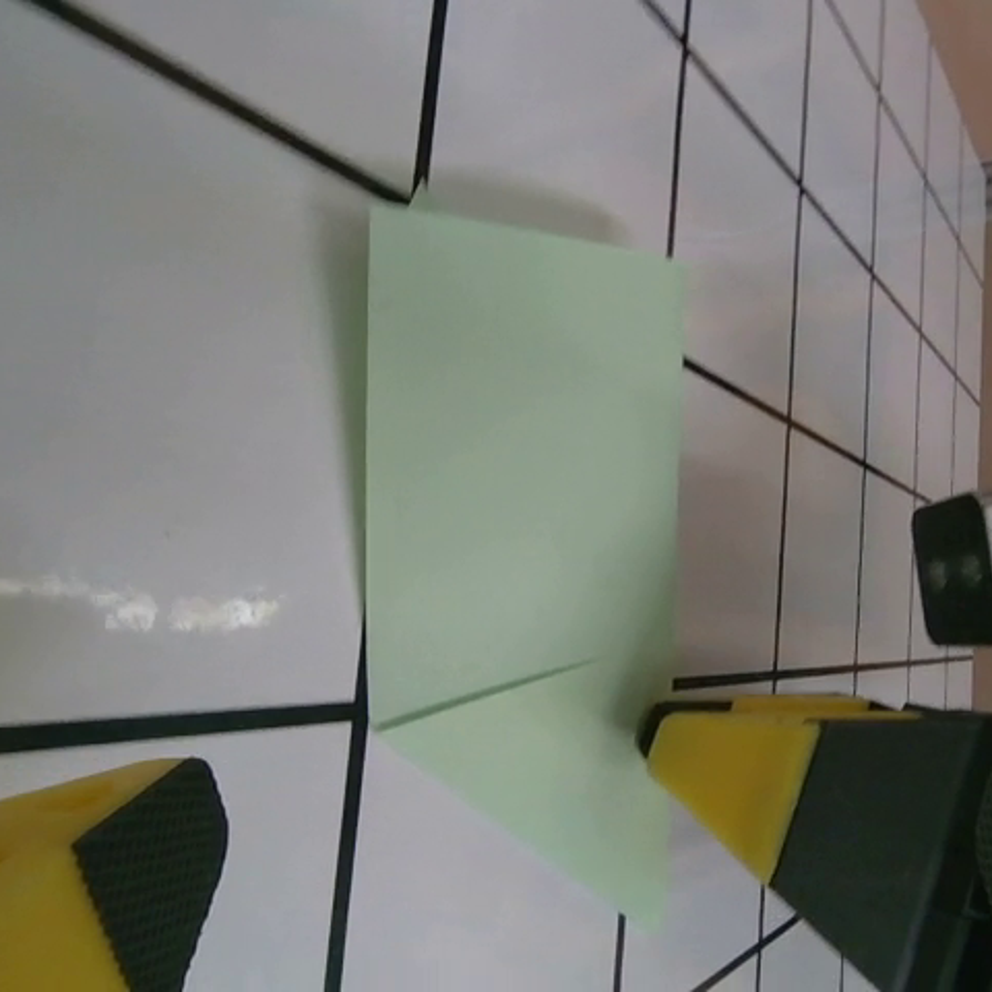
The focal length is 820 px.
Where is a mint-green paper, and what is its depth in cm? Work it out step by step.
Position in the image: (521, 346)
Edge pixels: (516, 835), (527, 232)
Apparent size = sqrt((527 - 516)^2 + (835 - 232)^2) = 603 px
Real size ≈ 14.1 cm
Depth = focal length * real size / apparent size = 820 * 14.1 / 603 = 19.2 cm
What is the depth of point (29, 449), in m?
0.11
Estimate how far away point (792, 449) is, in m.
0.33
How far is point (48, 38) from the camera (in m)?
0.11
